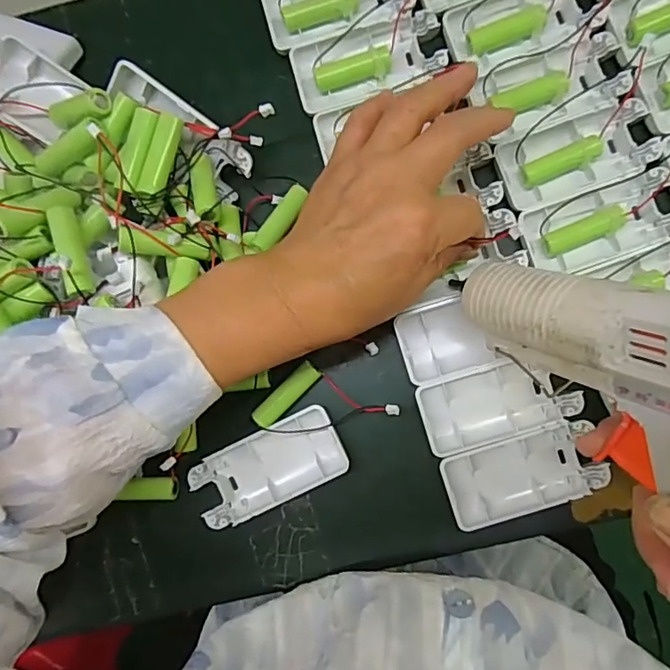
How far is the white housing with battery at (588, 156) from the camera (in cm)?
31.8
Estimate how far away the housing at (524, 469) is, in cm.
31.5
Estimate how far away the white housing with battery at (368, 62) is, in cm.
32.8
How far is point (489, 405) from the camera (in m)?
0.308
